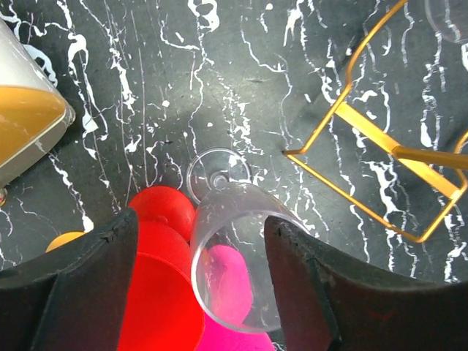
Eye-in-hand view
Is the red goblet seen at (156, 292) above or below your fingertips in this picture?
below

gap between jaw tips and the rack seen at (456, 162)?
about 0.188 m

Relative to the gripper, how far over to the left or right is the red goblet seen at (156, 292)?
left by 0.032 m

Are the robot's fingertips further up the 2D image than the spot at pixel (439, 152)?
no

